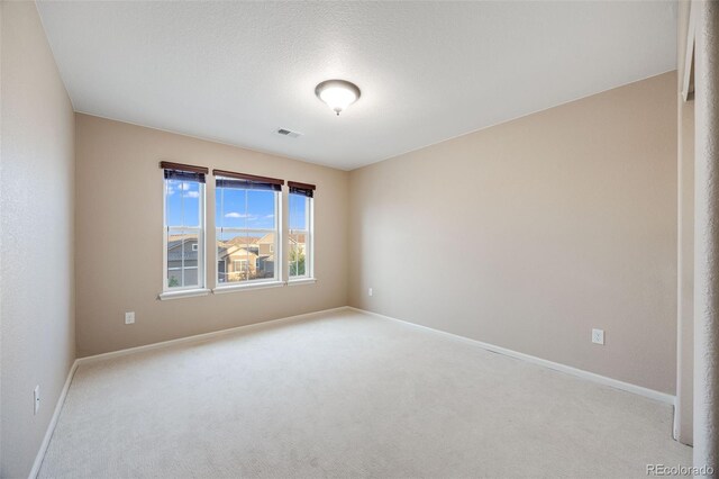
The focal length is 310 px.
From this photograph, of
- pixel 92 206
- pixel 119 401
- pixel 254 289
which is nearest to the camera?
pixel 119 401

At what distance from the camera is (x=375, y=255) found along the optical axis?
5008 millimetres

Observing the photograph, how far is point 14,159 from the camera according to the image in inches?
56.5

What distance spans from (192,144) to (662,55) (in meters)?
4.56

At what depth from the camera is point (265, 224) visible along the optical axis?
460cm

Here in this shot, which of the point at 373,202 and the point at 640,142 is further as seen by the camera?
the point at 373,202

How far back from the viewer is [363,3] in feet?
5.78

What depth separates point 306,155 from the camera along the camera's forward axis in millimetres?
4656

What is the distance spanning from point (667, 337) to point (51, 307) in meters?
4.51

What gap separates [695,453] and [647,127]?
9.59 ft

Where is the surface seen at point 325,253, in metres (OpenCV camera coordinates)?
(-0.58, 0.24, 5.22)

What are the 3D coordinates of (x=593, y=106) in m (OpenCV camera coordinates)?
(2.09, -1.19, 2.75)

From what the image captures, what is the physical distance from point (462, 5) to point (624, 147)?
6.33 feet

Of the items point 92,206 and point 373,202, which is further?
point 373,202

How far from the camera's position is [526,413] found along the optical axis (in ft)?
7.31

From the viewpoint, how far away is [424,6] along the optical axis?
177 cm

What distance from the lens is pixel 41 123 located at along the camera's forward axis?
188 cm

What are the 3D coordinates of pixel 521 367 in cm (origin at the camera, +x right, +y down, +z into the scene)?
(160, 126, 303)

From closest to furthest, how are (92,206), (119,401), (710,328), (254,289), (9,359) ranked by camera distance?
1. (710,328)
2. (9,359)
3. (119,401)
4. (92,206)
5. (254,289)

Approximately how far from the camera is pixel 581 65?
2.33 meters

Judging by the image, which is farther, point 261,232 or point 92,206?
point 261,232

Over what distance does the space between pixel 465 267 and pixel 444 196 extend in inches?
37.5

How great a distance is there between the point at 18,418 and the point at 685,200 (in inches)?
146
